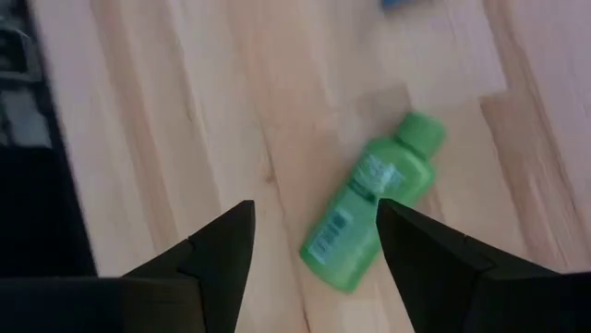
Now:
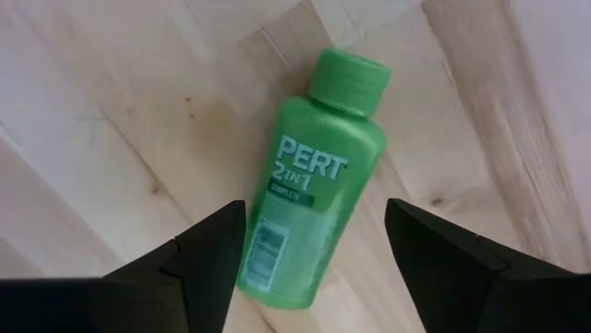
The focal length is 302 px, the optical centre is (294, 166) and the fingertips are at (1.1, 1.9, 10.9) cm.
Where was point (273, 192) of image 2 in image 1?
[351, 188]
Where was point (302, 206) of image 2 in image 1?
[366, 201]
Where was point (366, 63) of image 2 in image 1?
[431, 121]
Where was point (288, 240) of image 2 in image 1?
[349, 225]
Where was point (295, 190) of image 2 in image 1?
[366, 188]
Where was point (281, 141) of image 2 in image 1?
[366, 156]
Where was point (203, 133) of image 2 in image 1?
[315, 148]
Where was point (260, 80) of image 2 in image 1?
[361, 123]
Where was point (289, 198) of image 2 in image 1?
[360, 194]
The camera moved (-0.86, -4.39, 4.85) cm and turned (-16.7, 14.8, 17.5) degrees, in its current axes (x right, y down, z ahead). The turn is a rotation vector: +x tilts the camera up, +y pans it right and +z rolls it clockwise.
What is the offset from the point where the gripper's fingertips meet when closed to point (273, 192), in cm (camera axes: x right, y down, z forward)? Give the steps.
Same point in image 1: (351, 188)
Lens distortion: small
Corrected for the turn = (351, 188) rotated by (16.7, -14.8, -17.5) degrees = (264, 94)
Parallax in y = 94 − 192 = -98 px
Pixels from centre = 94 − 166 = -72 px
Depth = (focal length × move down − pixels from centre × move ahead) ÷ parallax = (302 × (-4.39) − (-72) × 4.85) ÷ (-98) = (-1325.78 − (-349.2)) ÷ (-98) = -976.58 ÷ (-98) = 10.0 cm
Right of the camera = (x − centre x) × depth ÷ focal length = (273 − 294) × 10.0 ÷ 302 = -0.7 cm
Down from the camera = (y − centre y) × depth ÷ focal length = (192 − 166) × 10.0 ÷ 302 = 0.9 cm
Offset = (right, down, depth) − fingertips = (-0.7, 0.9, 10.0) − (1.1, 1.9, 10.9) = (-1.8, -1.0, -0.9) cm
Between the fingers? maybe
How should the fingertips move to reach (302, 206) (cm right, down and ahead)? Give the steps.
Same point in image 1: (366, 201)
Lens distortion: small
Corrected for the turn = (366, 201) rotated by (16.7, -14.8, -17.5) degrees = (281, 102)
Parallax in y = 102 − 206 = -104 px
Pixels from centre = 102 − 166 = -64 px
Depth = (focal length × move down − pixels from centre × move ahead) ÷ parallax = (302 × (-4.39) − (-64) × 4.85) ÷ (-104) = (-1325.78 − (-310.4)) ÷ (-104) = -1015.38 ÷ (-104) = 9.8 cm
Right of the camera = (x − centre x) × depth ÷ focal length = (302 − 294) × 9.8 ÷ 302 = 0.3 cm
Down from the camera = (y − centre y) × depth ÷ focal length = (206 − 166) × 9.8 ÷ 302 = 1.3 cm
Offset = (right, down, depth) − fingertips = (0.3, 1.3, 9.8) − (1.1, 1.9, 10.9) = (-0.8, -0.6, -1.1) cm
Between the fingers? yes
